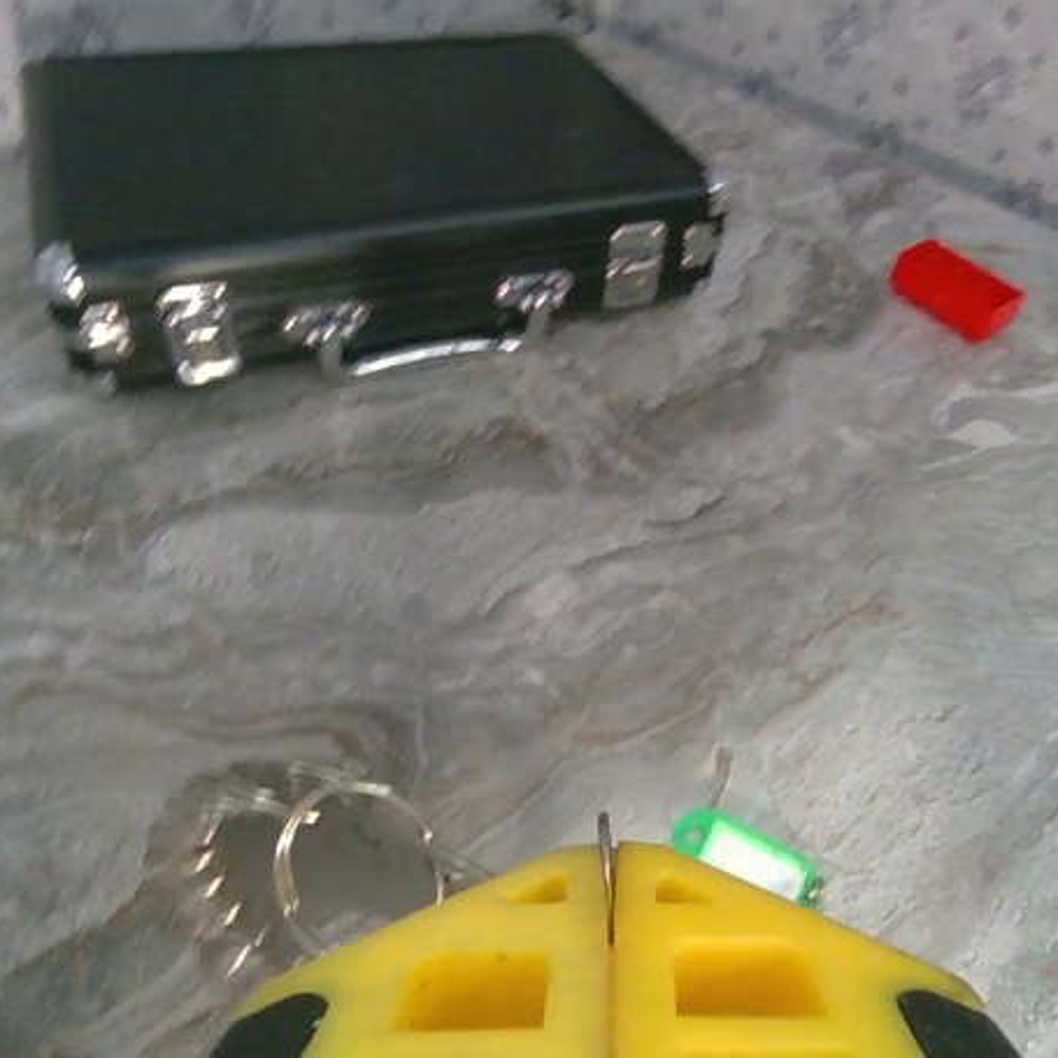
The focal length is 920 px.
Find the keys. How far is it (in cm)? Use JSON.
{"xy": [747, 852], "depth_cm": 28.3}
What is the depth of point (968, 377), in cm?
46.6
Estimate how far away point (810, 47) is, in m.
0.710
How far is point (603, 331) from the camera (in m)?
0.456
